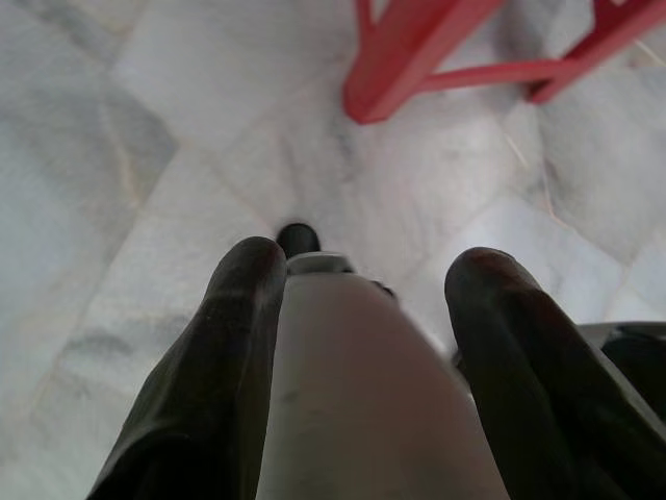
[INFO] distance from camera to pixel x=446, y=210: 0.650 meters
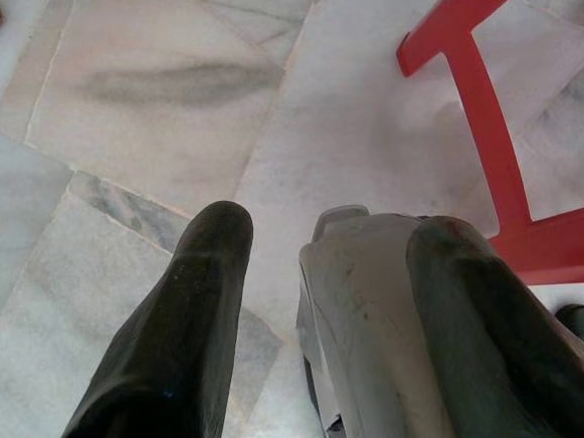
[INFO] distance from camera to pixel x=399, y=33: 0.548 meters
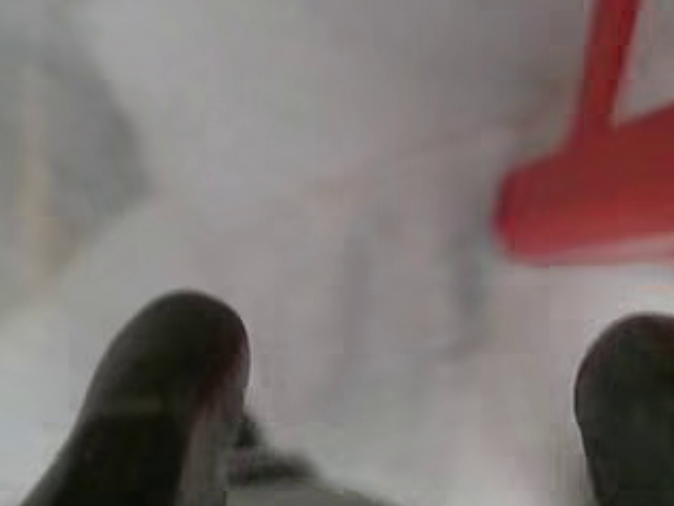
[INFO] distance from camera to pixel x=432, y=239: 0.632 meters
